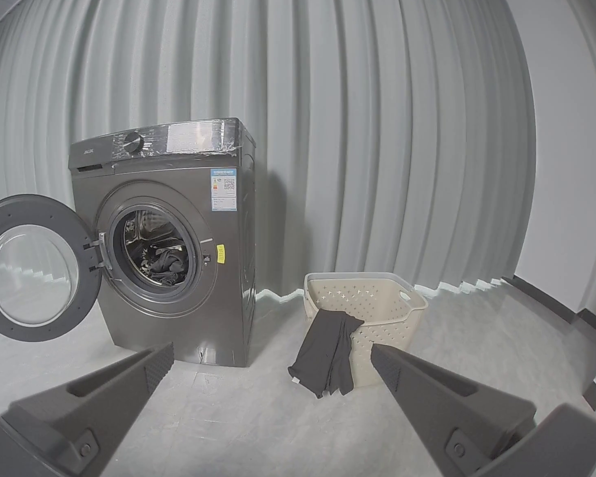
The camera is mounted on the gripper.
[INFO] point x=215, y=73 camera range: 83.5 centimeters
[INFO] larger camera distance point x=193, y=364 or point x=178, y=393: Point x=193, y=364
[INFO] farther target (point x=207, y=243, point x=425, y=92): Point x=425, y=92
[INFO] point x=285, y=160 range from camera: 102.1 centimeters
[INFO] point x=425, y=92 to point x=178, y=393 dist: 182.0 centimeters
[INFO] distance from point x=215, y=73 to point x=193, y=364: 133.9 centimeters
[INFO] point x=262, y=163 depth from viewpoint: 104.8 centimeters
